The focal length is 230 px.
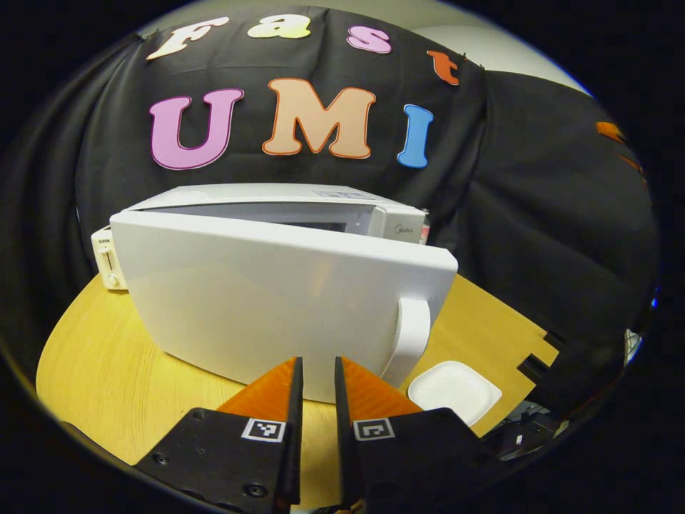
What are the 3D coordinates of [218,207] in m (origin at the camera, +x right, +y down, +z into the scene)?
(-0.128, -0.060, 0.209)

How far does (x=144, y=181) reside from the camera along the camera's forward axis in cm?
45.8

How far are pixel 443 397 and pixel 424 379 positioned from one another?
4.6cm

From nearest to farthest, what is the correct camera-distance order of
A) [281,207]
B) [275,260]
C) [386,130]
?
[275,260] < [281,207] < [386,130]

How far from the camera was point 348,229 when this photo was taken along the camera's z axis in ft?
0.950

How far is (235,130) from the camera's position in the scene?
0.508 m

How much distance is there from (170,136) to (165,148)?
0.045 meters

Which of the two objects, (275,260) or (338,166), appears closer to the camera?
(275,260)

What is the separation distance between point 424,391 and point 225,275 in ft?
1.007

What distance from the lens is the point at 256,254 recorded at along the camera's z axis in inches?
5.87

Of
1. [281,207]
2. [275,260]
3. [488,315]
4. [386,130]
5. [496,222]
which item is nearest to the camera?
[275,260]

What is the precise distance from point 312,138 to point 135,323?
0.695 meters

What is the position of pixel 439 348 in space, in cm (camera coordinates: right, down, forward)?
(18.0, 18.4, 35.8)

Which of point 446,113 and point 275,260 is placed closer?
point 275,260

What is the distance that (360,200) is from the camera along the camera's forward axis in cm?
28.9

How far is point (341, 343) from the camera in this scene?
18.1 centimetres

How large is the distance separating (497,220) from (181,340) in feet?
3.643

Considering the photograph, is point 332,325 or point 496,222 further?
point 496,222

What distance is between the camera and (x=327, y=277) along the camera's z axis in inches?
6.03

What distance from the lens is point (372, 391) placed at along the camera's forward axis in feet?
0.309

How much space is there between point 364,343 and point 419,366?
0.207 m

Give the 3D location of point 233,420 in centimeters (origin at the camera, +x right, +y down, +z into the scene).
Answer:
(-3.9, 7.0, 5.8)

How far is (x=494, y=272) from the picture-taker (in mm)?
926
